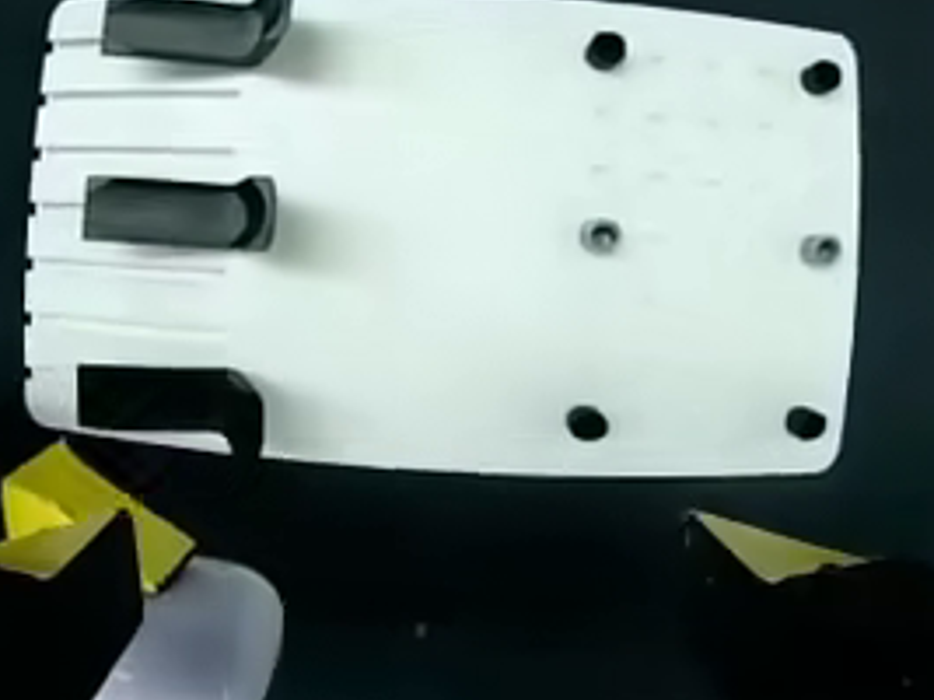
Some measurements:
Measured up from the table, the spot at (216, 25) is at 2.8 cm.
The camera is 24.5 cm above the table.
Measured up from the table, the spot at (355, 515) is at 0.0 cm.
